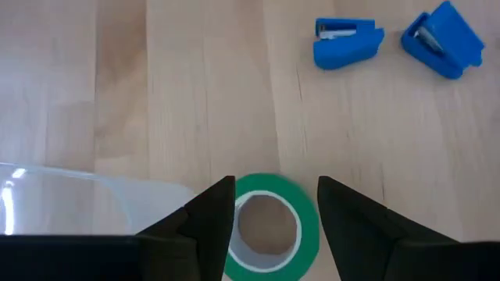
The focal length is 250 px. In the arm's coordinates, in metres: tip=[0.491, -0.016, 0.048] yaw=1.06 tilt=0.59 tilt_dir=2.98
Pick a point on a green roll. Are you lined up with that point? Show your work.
Green roll: at (251, 265)
Where the gripper would land: (283, 188)
Error right in the picture: about -0.019 m
Error up in the picture: about -0.042 m
Picture right, in the arm's axes = (cos(yaw), sin(yaw)) = (cos(1.06), sin(1.06)) = (0.489, 0.872)
Picture up, in the arm's axes = (-sin(yaw), cos(yaw)) = (-0.872, 0.489)
Move = error right * picture right + error up * picture up = -0.019 * (0.489, 0.872) + (-0.042) * (-0.872, 0.489) = (0.027, -0.037) m
Goal = tip + move = (0.491, -0.016) + (0.027, -0.037) = (0.518, -0.053) m
Distance to move = sqrt(0.027^2 + (-0.037)^2) = 0.046 m
Lined up (within 0.02 m)? 0.046 >= 0.02, so no
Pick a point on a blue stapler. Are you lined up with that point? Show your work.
Blue stapler: at (440, 40)
Where the gripper would land: (283, 188)
Error right in the picture: about 0.084 m
Error up in the picture: about 0.075 m
Picture right, in the arm's axes = (cos(yaw), sin(yaw)) = (cos(1.06), sin(1.06)) = (0.489, 0.872)
Picture up, in the arm's axes = (-sin(yaw), cos(yaw)) = (-0.872, 0.489)
Move = error right * picture right + error up * picture up = 0.084 * (0.489, 0.872) + 0.075 * (-0.872, 0.489) = (-0.024, 0.110) m
Goal = tip + move = (0.491, -0.016) + (-0.024, 0.110) = (0.467, 0.094) m
Distance to move = sqrt((-0.024)^2 + 0.110^2) = 0.113 m
Lined up (within 0.02 m)? 0.113 >= 0.02, so no
